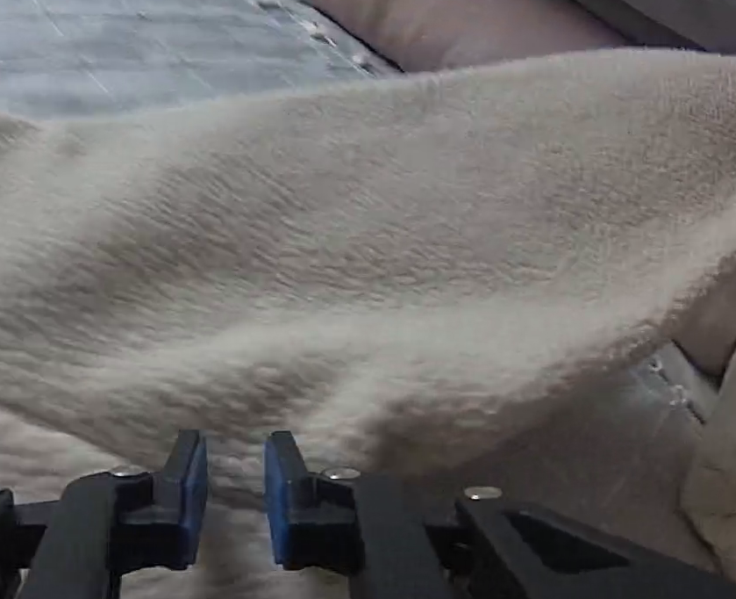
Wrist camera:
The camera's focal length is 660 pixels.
1. Compute the norm of the vector from the cream fleece garment at pixel <161, 244> to the spot at pixel <675, 569>. (in metres)
0.153 meters
2. Please report the distance between the lens and the cream fleece garment at pixel <161, 244>. (in metres)
0.178 meters
3. Report the depth value at the spot at pixel <381, 330>. (in metres)
0.174 meters
